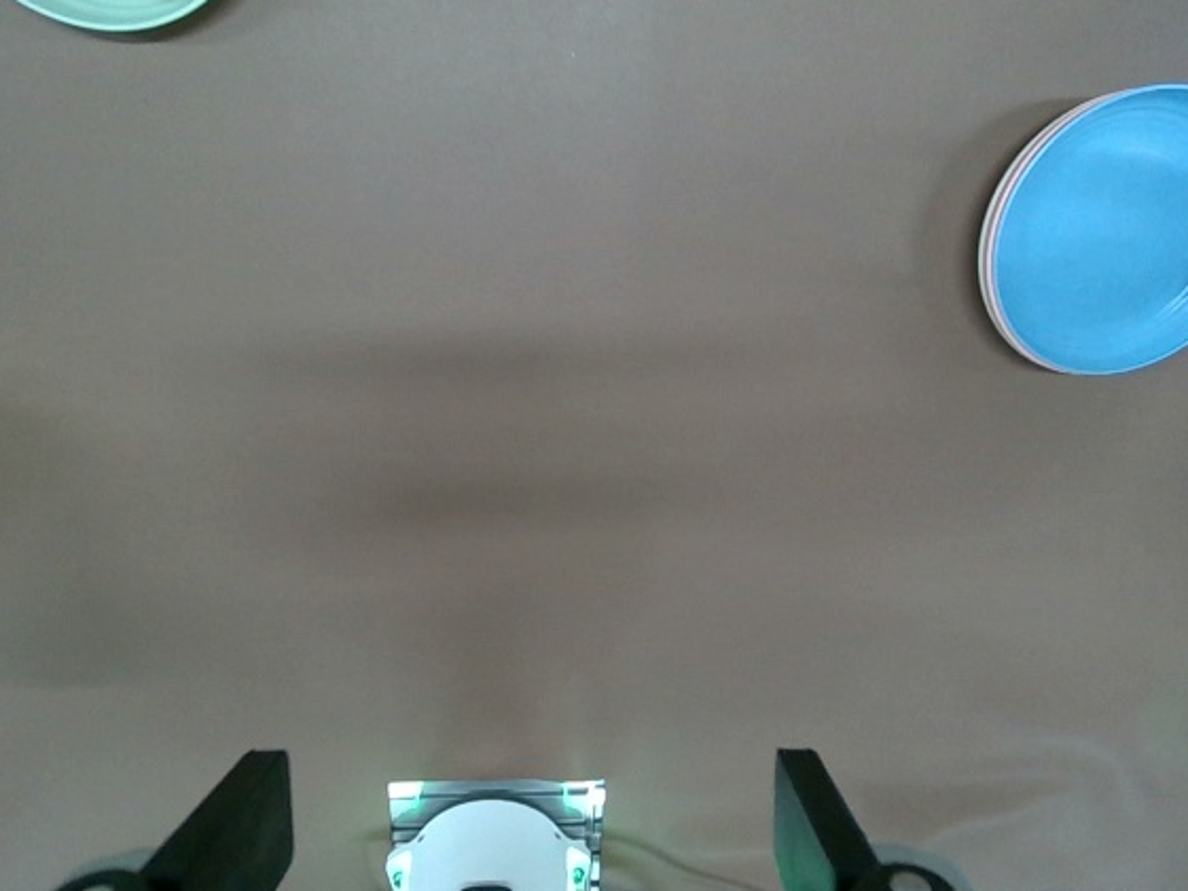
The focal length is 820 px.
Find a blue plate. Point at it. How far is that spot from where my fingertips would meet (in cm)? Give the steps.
Where the fingertips would meet: pixel (535, 768), depth ≈ 16.4 cm
Blue plate: pixel (1119, 231), depth ≈ 59.5 cm
Ahead = object depth - fingertip depth = 59.5 - 16.4 = 43.1 cm
Right of the fingertips ≈ 40.0 cm
Down from the fingertips ≈ -22.8 cm
Total distance = √(ahead² + right² + down²) = √(43.1² + 40.0² + (-22.8)²) = 63.1 cm
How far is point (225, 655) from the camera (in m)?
0.673
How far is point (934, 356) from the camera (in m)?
0.626
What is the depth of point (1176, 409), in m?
0.657
